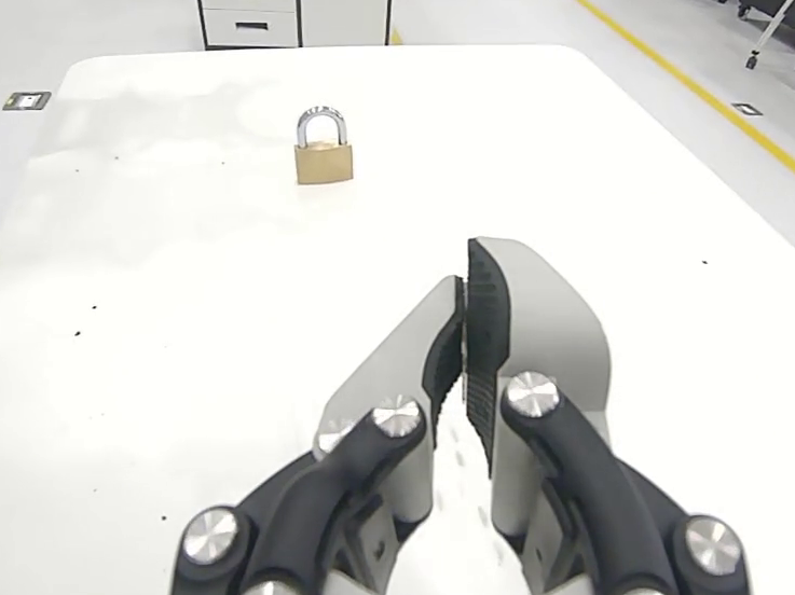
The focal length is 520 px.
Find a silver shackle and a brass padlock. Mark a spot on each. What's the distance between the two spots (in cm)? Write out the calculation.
Silver shackle: at (319, 111), depth ≈ 39.0 cm
Brass padlock: at (319, 163), depth ≈ 40.6 cm
Offset in the image plane ≈ 3.6 cm
Depth offset = 40.6 − 39.0 = 1.6 cm
Distance = √(offset in the image plane² + depth offset²) = √(3.6² + 1.6²) = 3.9 cm
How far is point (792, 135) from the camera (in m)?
2.305
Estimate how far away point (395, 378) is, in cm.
9.7
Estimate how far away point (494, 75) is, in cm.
58.9
